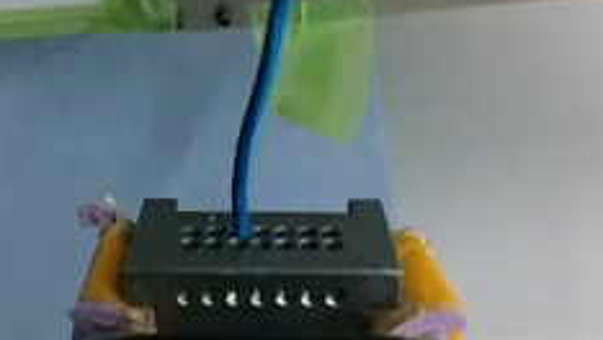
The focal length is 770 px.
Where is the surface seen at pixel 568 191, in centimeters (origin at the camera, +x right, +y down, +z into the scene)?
(25.9, 2.1, 77.8)

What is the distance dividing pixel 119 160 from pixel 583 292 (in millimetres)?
487

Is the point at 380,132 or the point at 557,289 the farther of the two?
the point at 557,289

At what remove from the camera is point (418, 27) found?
2.066 ft

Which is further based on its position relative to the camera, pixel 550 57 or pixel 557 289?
pixel 557 289

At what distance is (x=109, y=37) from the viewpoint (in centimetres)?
57.7

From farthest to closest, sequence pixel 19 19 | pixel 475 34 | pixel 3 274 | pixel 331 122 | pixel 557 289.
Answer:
pixel 557 289 → pixel 3 274 → pixel 475 34 → pixel 19 19 → pixel 331 122

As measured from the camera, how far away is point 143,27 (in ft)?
1.544

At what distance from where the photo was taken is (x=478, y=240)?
83.4 cm

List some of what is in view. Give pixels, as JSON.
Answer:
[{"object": "black rectangular connector block", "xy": [258, 243]}]

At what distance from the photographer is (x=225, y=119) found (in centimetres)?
62.9

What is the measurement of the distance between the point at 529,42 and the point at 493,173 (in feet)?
0.533

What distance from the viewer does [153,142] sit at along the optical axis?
633mm

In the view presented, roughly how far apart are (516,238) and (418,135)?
0.198 metres

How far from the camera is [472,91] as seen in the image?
67.2 cm

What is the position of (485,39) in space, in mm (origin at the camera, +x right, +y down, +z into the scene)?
(147, -104, 628)

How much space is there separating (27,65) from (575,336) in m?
0.575

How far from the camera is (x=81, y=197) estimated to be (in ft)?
2.139
